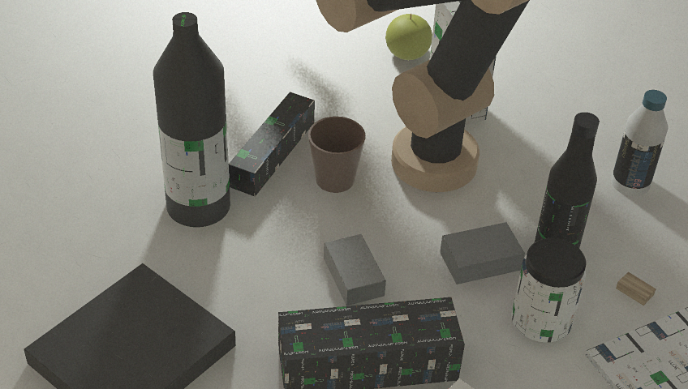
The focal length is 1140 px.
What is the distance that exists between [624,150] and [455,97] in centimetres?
26.1

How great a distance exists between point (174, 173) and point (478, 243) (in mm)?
407

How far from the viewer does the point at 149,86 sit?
1761 millimetres

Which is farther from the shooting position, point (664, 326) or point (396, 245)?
point (396, 245)

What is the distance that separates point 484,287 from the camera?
4.879ft

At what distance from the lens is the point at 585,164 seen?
55.40 inches

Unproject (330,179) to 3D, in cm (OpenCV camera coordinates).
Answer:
(-1.9, -2.1, 158.3)

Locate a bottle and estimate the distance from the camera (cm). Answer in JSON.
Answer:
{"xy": [570, 185], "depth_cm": 141.9}

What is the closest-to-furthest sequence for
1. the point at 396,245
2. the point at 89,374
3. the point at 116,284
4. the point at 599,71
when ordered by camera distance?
the point at 89,374 < the point at 116,284 < the point at 396,245 < the point at 599,71

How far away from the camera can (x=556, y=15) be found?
76.26 inches

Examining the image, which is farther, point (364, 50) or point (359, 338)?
point (364, 50)

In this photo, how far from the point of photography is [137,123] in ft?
5.567

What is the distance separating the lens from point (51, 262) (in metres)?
1.490

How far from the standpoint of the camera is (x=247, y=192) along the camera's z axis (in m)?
1.593

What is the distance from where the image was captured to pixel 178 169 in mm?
1477

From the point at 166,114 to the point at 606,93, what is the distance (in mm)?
735

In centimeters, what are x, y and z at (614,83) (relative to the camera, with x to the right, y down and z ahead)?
(42.9, -17.7, 180.9)

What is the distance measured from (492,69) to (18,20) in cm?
78.7
